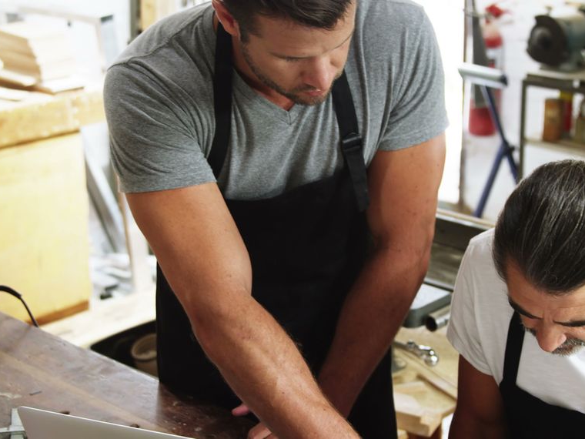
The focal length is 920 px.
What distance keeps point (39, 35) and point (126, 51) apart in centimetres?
189

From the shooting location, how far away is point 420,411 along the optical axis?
7.32 ft

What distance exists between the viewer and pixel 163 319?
77.4 inches

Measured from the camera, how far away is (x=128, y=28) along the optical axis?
5.10 metres

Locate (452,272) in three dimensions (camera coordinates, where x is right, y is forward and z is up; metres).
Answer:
(0.45, 2.58, -0.15)

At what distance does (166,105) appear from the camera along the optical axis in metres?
1.63

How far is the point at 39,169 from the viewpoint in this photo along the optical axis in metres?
3.35

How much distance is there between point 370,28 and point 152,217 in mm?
552

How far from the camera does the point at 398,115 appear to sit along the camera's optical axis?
5.88 feet

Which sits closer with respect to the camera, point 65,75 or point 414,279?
point 414,279

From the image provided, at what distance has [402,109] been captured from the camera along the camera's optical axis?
1789mm

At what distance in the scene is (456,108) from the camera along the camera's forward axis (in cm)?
522

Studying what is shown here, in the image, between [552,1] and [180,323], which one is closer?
[180,323]

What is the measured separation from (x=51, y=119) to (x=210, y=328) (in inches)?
75.0

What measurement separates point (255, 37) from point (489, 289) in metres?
0.68

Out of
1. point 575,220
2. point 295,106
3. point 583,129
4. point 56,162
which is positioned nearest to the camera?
point 575,220

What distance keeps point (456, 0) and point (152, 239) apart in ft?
11.8

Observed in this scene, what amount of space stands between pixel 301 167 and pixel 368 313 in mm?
329

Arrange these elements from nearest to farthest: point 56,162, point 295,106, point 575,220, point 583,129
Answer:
point 575,220
point 295,106
point 56,162
point 583,129

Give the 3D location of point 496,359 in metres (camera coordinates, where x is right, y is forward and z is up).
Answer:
(0.40, 1.81, -0.27)

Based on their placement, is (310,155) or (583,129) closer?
(310,155)

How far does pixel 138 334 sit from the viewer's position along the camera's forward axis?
10.8 ft

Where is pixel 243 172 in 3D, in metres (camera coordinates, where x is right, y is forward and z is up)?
(-0.09, 1.76, 0.09)
